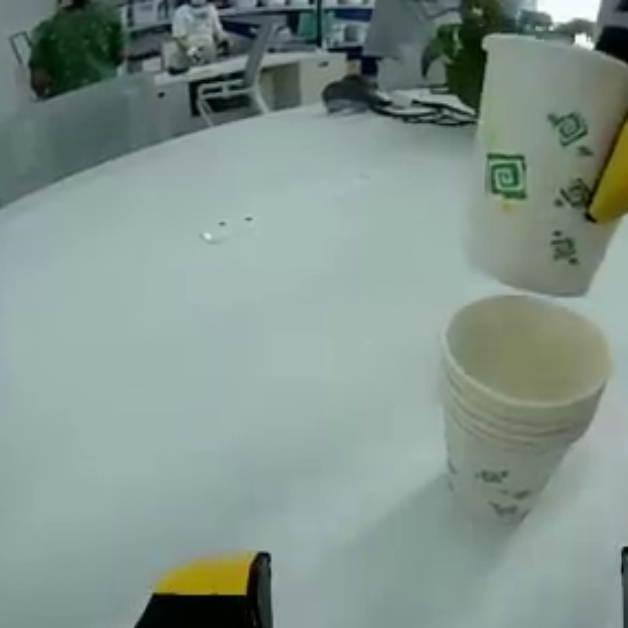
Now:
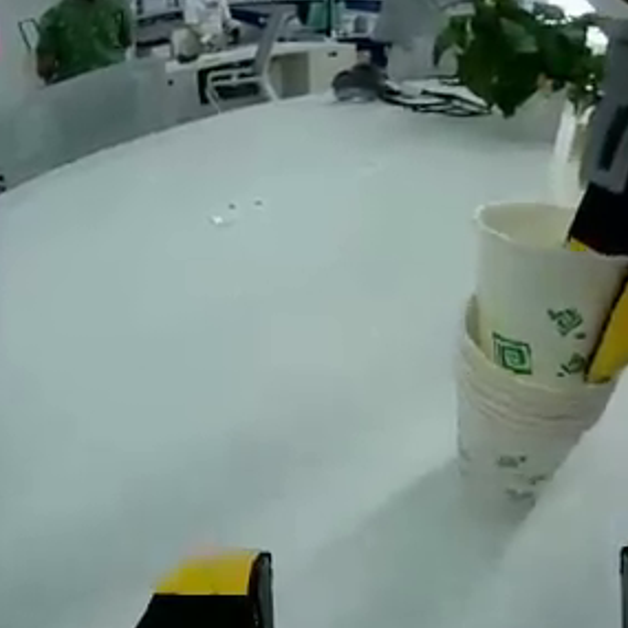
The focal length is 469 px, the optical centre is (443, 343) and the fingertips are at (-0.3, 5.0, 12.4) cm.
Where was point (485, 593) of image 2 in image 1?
[479, 602]
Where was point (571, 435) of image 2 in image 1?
[559, 447]
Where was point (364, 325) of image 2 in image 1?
[354, 341]
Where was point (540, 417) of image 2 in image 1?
[526, 435]
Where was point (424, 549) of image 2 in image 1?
[417, 561]
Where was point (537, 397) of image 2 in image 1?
[523, 415]
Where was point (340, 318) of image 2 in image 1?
[331, 334]
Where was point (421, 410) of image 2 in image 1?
[411, 425]
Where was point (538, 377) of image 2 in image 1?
[524, 391]
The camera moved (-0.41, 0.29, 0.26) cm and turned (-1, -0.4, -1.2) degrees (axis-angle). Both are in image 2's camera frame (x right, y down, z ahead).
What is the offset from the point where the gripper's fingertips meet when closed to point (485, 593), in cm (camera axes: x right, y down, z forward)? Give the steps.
Match in image 1: (479, 602)
Lens distortion: too large to triangulate
Depth ≈ 20.8 cm
Right of the camera ≈ 2.1 cm
Down from the camera ≈ 12.4 cm
Offset = (right, down, depth) - fingertips = (2.1, 12.4, 20.8) - (-0.3, 5.0, 12.4) = (2.4, 7.4, 8.4) cm
Would closing now pinch that exact spot? no
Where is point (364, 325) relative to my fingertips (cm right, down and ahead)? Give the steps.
Match in image 1: (354, 341)
Lens distortion: small
Corrected for the turn = (354, 341) rotated by (1, 0.4, 1.2) degrees = (358, 331)
Disparity in x = 358 - 364 = -6 px, too small to triangulate
Depth ≈ 36.0 cm
Right of the camera = (x - centre x) · depth / focal length = (364 - 443) · 36.0 / 469 = -6.1 cm
Down from the camera = (y - centre y) · depth / focal length = (325 - 343) · 36.0 / 469 = -1.4 cm
Offset = (right, down, depth) - fingertips = (-6.1, -1.4, 36.0) - (-0.3, 5.0, 12.4) = (-5.8, -6.4, 23.6) cm
Would closing now pinch that exact spot? no
